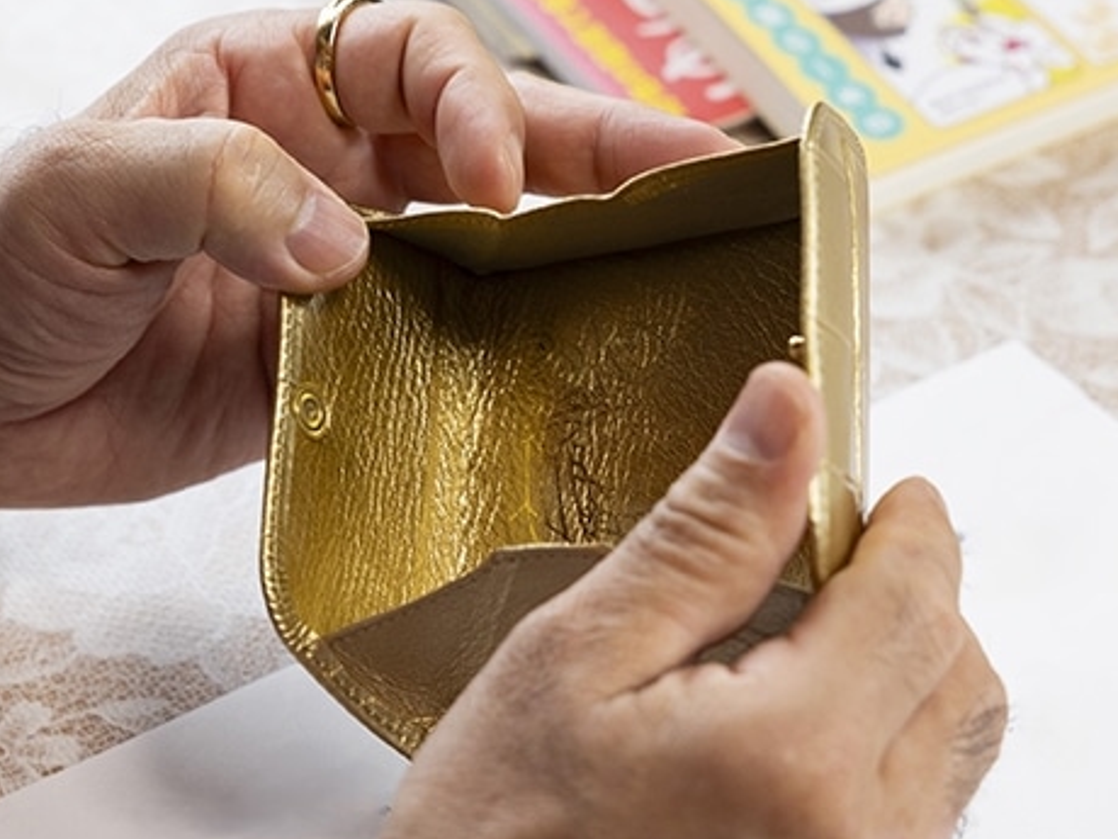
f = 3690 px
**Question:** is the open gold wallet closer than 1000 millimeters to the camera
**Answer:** yes

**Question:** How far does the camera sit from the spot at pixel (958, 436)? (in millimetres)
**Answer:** 673 millimeters

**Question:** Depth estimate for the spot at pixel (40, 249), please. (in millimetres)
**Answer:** 619 millimeters

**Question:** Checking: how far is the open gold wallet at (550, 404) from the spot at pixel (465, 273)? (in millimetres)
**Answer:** 28 millimeters

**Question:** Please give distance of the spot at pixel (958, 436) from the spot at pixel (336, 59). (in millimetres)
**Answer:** 132 millimeters

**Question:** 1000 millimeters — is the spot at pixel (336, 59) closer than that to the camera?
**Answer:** yes

